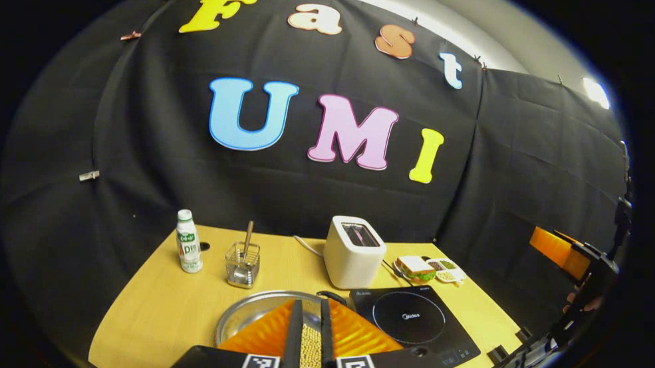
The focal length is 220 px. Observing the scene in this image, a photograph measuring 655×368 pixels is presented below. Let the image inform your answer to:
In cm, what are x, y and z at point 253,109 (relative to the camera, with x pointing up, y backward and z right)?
(32.2, -72.2, -27.2)

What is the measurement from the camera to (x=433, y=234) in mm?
1154

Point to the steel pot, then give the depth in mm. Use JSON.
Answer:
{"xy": [244, 311], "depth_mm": 350}

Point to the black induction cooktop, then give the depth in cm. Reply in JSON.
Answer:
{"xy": [414, 319], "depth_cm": 37.0}

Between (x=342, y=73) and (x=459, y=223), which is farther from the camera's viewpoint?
(x=459, y=223)

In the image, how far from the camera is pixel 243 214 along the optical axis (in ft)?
2.673

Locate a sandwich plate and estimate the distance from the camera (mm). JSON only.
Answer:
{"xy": [417, 266], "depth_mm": 617}

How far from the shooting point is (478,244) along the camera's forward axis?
3.138 ft

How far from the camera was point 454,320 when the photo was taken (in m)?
0.354

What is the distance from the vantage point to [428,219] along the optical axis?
1101 mm

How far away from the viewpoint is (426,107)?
90.4cm

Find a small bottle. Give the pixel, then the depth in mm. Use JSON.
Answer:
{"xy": [189, 242], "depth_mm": 444}

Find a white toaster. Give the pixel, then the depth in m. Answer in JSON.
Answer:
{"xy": [354, 253], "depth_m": 0.507}

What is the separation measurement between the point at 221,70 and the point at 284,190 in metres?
0.620

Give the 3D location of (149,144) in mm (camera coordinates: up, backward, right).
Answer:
(201, -606, -690)

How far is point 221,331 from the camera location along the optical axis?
0.883ft

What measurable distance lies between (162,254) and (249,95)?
2.299 feet

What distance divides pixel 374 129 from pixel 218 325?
92.1 centimetres

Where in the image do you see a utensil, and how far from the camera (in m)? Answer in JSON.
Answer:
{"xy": [241, 264], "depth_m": 0.473}

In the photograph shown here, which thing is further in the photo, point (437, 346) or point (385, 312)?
point (385, 312)

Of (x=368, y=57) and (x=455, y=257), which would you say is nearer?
(x=368, y=57)

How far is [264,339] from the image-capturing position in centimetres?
8.3

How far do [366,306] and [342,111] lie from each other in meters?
0.770
